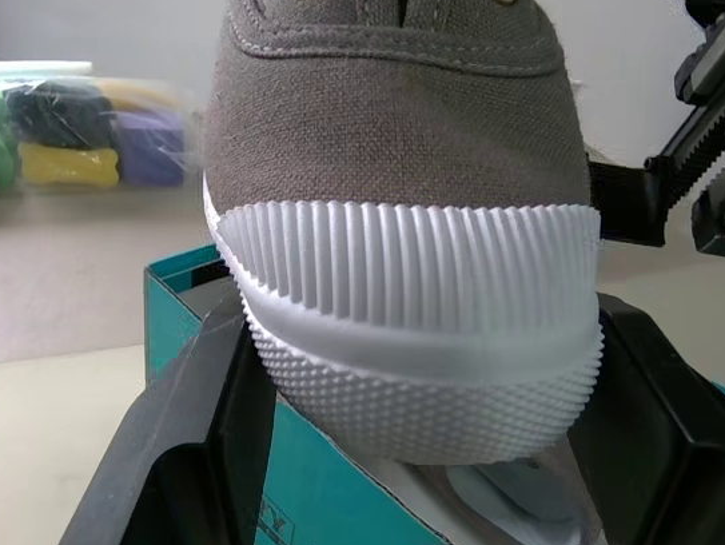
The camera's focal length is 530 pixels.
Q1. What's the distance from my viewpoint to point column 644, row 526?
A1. Depth: 2.6 inches.

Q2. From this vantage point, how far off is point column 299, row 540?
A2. 6.2 inches from the camera.

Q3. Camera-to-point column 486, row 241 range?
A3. About 2.4 inches.

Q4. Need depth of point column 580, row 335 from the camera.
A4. 2.6 inches or so.

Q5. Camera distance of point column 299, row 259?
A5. Around 2.5 inches.

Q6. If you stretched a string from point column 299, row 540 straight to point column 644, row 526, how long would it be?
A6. Around 4.7 inches, point to point.

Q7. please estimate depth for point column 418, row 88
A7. The camera is 2.6 inches from point column 418, row 88.

